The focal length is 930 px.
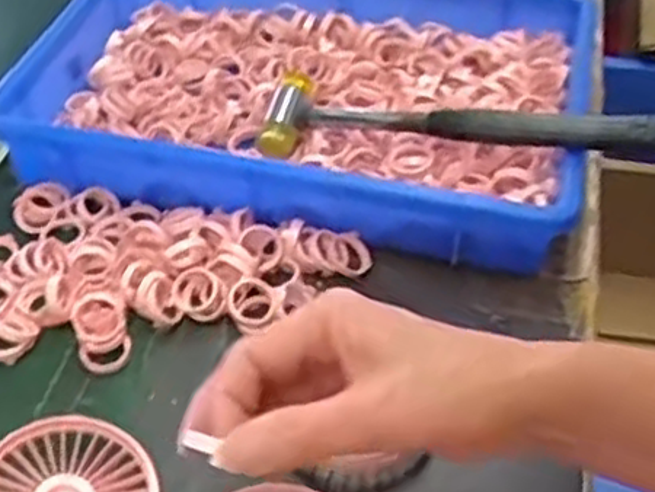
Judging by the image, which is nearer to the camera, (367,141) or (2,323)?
(2,323)

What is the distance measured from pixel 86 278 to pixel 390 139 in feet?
0.684

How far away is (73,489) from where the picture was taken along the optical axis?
0.442m

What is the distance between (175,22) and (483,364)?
0.449m

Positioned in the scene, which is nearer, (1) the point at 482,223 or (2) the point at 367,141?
(1) the point at 482,223

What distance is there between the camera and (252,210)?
0.565 meters

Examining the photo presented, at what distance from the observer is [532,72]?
2.131 feet

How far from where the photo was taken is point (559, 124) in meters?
0.546

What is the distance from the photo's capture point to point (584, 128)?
0.541 metres

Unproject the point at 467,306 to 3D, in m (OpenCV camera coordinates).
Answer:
(0.081, 0.035, 0.548)

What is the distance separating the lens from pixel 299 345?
0.380m

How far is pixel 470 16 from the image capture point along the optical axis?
0.680 metres

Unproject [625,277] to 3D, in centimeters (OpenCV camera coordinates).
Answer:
(32.3, 3.4, 103.5)

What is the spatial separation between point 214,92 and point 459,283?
0.227 m

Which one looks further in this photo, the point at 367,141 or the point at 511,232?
the point at 367,141

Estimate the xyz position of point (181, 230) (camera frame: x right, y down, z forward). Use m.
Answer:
(-0.088, -0.009, 0.552)

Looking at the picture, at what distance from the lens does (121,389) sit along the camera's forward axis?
0.494 m

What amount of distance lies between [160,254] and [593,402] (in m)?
0.265

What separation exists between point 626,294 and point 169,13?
58.8 cm

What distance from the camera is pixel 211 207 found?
577 mm

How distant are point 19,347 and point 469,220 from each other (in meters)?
0.258

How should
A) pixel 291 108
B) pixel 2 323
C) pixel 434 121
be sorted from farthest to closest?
pixel 291 108, pixel 434 121, pixel 2 323

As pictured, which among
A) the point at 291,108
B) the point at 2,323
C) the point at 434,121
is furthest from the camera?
the point at 291,108
